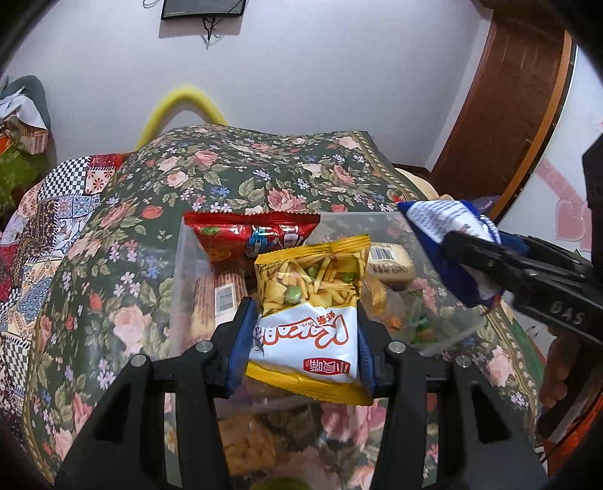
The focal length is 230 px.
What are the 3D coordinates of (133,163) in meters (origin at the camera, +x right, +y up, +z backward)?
(-0.327, 0.155, -0.342)

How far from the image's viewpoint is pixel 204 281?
0.18 m

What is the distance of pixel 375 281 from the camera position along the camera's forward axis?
0.512 ft

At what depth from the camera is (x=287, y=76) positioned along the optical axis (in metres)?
1.04

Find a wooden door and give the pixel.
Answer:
(505, 94)

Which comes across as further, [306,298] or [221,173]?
[221,173]

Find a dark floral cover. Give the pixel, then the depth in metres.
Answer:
(264,170), 0.342 metres

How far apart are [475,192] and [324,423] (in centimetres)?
210.9

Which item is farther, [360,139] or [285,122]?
[285,122]

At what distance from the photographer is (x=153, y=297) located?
0.20 metres

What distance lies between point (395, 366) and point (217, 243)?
0.13 meters

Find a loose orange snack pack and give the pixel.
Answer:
(245, 445)

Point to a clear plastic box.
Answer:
(181, 271)

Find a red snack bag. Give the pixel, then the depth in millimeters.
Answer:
(230, 238), 152 millimeters

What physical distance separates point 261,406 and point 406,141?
6.854 feet

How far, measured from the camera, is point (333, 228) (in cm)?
24.1

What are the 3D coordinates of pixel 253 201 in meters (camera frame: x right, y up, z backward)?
(-0.063, 0.055, -0.296)

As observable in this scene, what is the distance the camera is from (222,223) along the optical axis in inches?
5.89

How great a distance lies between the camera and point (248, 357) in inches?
3.50

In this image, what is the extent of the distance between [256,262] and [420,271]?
25.0cm

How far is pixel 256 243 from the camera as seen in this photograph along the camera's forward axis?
156mm

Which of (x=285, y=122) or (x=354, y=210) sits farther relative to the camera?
(x=285, y=122)
